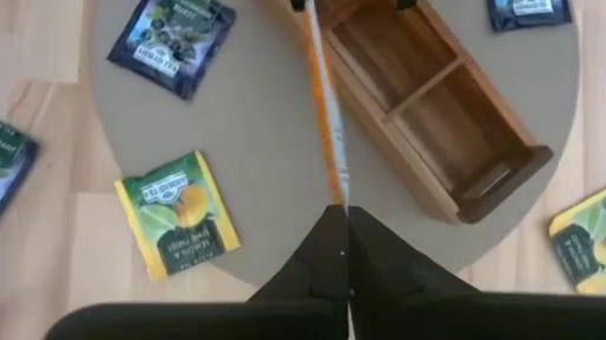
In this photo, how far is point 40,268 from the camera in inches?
10.77

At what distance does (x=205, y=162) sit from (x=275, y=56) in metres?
0.095

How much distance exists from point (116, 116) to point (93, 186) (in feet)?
0.174

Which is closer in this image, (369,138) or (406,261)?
(406,261)

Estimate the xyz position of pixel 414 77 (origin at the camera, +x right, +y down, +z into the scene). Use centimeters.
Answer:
(8.4, -7.0, 28.5)

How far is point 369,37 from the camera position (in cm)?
28.2

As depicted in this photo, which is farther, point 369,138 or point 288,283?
point 369,138

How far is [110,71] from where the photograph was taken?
27.8cm

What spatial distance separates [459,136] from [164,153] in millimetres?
219

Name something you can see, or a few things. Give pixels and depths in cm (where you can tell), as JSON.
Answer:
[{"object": "round grey mat", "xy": [253, 120], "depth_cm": 28.4}, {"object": "wooden tray", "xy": [431, 96]}]

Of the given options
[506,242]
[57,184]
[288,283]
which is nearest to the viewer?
[288,283]

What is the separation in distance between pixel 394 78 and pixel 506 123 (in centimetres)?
8.4

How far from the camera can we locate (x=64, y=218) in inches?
10.83

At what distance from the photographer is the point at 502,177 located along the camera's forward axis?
242mm

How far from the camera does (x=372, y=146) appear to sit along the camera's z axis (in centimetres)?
28.9

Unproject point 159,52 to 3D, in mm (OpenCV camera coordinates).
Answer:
(-103, -85, 274)

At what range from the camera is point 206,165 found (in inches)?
10.96

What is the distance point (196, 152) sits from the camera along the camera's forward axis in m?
0.278
